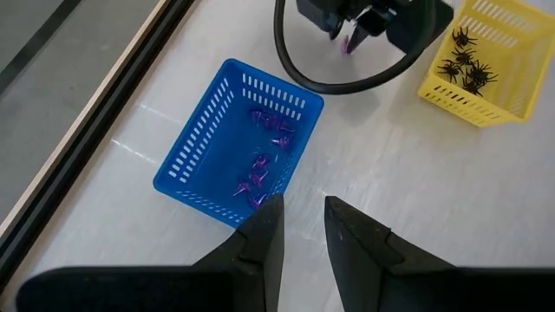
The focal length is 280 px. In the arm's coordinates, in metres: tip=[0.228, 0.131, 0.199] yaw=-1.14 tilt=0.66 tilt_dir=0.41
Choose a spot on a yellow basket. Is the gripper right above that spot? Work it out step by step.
Yellow basket: at (512, 27)
Where the gripper would land: (287, 233)
Gap right in the picture ≈ 0.283 m
Gap up in the picture ≈ 0.250 m
Picture right, in the arm's axes = (cos(yaw), sin(yaw)) = (cos(-1.14), sin(-1.14)) = (0.418, -0.909)
Picture up, in the arm's axes = (-sin(yaw), cos(yaw)) = (0.909, 0.418)
Move = gap right × picture right + gap up × picture up = 0.283 × (0.418, -0.909) + 0.250 × (0.909, 0.418) = (0.346, -0.153) m
Goal = tip + move = (0.228, 0.131) + (0.346, -0.153) = (0.574, -0.022) m
Distance to move = √(0.346² + (-0.153)²) = 0.378 m
Lined up (within 0.02 m)? 0.378 ≥ 0.02, so no
